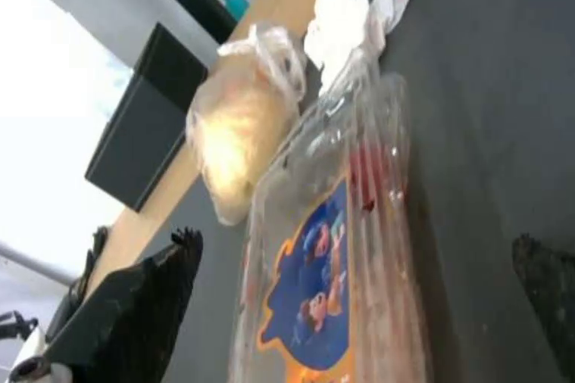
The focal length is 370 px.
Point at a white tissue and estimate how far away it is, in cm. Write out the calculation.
Location: (345, 23)
Opposite edges: (311, 20), (385, 41)
Span in the image = √((385 - 311)² + (41 - 20)²) = 77 px
True span ≈ 4.8 cm
Distance from the camera = focal length × true span / span in the image = 370 × 4.8 / 77 = 23.1 cm
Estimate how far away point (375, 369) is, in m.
0.14
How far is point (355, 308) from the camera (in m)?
0.16
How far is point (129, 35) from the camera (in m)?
0.68
